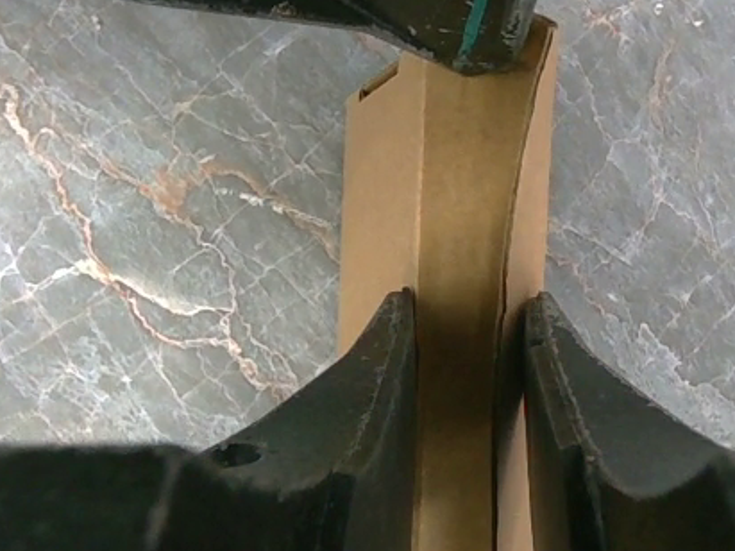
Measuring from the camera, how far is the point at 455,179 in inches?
5.58

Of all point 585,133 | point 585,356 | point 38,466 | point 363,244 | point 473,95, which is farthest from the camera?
point 585,133

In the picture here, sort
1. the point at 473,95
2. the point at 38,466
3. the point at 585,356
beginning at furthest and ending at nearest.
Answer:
the point at 473,95
the point at 585,356
the point at 38,466

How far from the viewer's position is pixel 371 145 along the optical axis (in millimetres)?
190

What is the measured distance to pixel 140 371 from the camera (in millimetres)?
219

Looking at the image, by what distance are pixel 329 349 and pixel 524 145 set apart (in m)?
0.107

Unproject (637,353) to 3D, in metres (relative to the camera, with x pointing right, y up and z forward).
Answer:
(0.089, -0.026, 0.246)

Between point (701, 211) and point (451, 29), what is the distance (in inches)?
6.42

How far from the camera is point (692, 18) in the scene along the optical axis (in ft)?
0.793

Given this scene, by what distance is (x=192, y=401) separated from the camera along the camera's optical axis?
22.2cm

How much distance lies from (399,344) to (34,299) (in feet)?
0.434

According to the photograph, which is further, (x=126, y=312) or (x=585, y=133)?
(x=585, y=133)

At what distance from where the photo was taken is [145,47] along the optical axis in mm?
213

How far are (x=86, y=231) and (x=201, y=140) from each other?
0.038 meters

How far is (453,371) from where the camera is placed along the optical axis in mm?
140

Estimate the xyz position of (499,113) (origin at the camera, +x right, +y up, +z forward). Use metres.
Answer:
(0.024, 0.030, 0.139)

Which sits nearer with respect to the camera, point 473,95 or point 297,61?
point 473,95

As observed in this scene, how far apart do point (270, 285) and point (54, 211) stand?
5.8cm

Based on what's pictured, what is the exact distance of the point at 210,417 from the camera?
0.223 meters

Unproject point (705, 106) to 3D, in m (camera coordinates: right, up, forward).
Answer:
(0.114, 0.057, 0.245)

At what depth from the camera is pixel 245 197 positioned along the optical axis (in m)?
0.221

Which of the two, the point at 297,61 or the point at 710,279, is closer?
the point at 297,61
